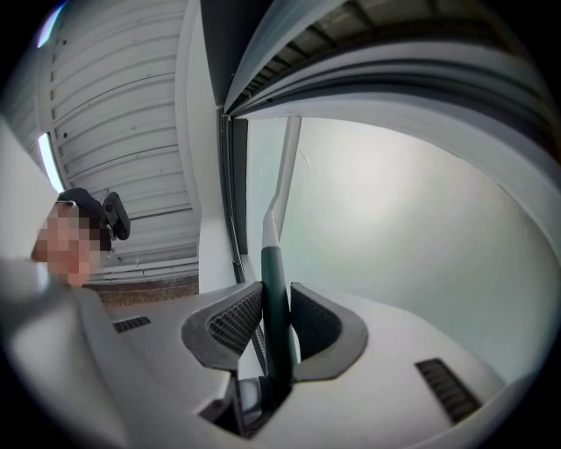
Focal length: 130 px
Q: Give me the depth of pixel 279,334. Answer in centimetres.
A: 7.9cm
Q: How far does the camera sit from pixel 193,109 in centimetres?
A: 74.9cm
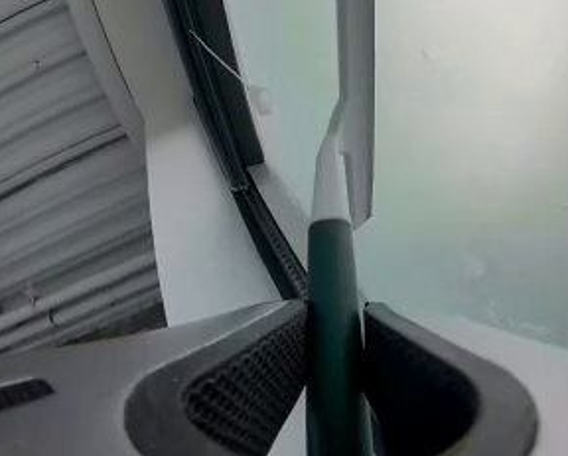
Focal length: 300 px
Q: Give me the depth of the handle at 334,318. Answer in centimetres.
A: 10.7cm
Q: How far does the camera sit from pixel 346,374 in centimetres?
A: 10.1cm
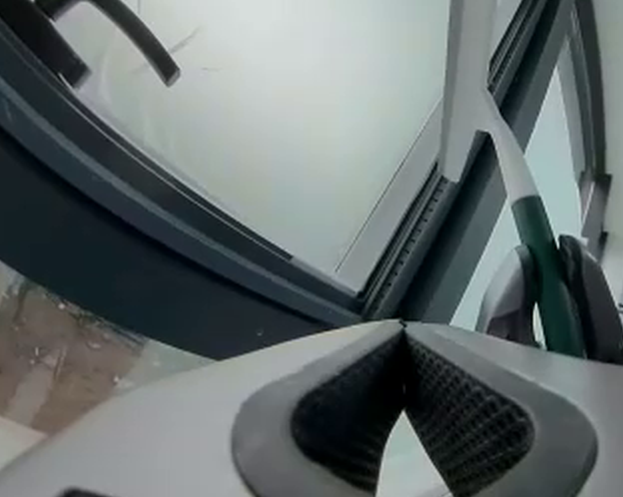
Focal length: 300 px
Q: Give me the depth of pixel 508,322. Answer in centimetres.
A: 15.8cm
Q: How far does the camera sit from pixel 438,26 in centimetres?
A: 37.0cm
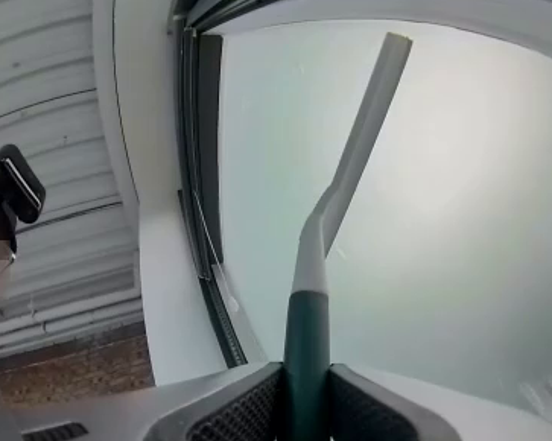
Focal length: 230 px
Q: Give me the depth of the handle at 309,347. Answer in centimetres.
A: 9.3cm
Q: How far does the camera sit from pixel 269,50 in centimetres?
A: 31.3cm
